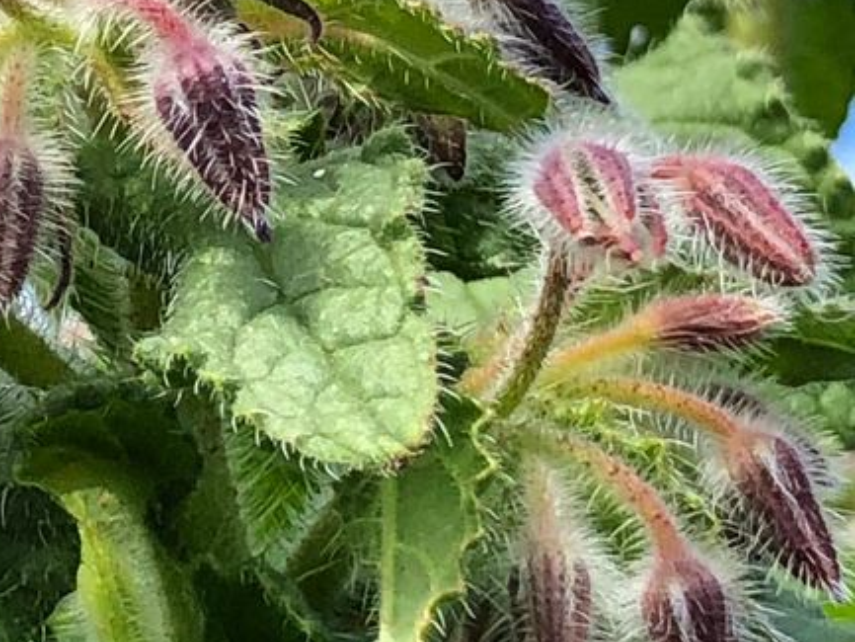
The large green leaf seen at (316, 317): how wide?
Around 1.4 centimetres.
